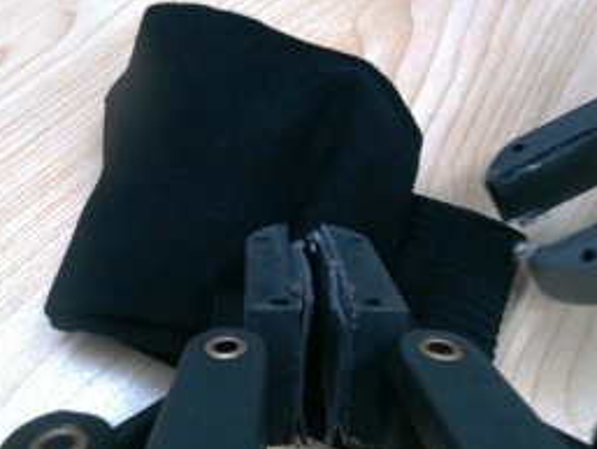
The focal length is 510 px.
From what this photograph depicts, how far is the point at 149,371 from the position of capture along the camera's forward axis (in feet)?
0.359

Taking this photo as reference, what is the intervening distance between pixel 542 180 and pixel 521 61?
3.94 inches

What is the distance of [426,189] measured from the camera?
166 millimetres

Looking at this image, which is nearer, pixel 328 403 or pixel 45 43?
pixel 328 403

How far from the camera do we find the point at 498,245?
12.2 cm

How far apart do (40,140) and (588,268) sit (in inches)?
6.28

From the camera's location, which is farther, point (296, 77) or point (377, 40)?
point (377, 40)

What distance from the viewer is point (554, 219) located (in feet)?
0.538

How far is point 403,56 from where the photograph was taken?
0.207 meters

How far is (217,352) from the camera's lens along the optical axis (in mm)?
69

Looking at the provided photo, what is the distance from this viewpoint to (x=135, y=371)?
11.1 cm

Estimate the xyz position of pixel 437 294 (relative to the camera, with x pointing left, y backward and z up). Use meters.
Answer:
(-0.031, -0.115, -0.016)

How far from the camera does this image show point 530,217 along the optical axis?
0.468 feet

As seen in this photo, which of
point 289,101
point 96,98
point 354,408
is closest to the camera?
point 354,408

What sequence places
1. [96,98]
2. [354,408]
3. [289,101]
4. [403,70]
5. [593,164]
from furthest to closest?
1. [403,70]
2. [96,98]
3. [593,164]
4. [289,101]
5. [354,408]

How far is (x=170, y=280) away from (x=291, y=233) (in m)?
0.027

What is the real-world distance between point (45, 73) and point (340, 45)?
115mm

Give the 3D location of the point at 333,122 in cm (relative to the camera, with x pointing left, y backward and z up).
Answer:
(-0.7, -11.4, 2.3)

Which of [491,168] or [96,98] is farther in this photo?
[96,98]

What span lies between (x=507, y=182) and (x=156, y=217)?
87 mm

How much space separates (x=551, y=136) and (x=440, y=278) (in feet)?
0.157

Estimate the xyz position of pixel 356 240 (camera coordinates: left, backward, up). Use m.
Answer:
(-0.011, -0.099, -0.003)

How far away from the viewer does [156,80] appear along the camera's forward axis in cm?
11.7
